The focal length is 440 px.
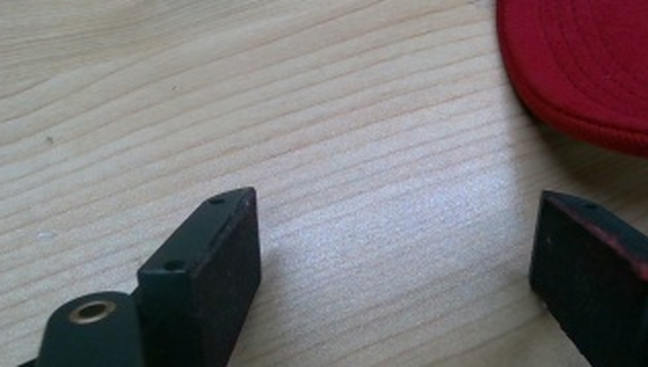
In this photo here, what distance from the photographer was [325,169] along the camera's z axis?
0.12m

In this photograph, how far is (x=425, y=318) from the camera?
0.10m

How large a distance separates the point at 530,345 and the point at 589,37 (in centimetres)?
9.0

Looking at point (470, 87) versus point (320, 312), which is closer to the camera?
point (320, 312)

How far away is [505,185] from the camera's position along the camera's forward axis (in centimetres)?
11.5

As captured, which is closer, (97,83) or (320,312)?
(320,312)

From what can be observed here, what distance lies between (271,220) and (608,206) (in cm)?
8.8

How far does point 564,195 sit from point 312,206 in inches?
2.34

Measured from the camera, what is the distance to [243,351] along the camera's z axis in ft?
0.32

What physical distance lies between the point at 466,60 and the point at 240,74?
71mm

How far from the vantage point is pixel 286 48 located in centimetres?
14.6

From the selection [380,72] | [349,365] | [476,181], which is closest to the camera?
[349,365]

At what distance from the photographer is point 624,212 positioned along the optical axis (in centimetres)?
10.9

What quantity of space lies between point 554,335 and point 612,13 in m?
0.10

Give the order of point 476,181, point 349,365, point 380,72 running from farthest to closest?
point 380,72 → point 476,181 → point 349,365

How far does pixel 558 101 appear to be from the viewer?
0.11 m

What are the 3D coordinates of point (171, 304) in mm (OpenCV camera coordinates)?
(-21, 17, 64)

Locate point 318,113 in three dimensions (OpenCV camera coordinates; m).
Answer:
(-0.001, -0.020, 0.131)

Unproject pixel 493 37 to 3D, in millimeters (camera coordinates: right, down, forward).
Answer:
(56, -48, 145)

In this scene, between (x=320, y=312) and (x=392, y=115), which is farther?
(x=392, y=115)

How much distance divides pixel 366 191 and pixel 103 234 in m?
0.07

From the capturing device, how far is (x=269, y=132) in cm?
12.8

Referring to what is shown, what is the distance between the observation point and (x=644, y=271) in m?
0.06
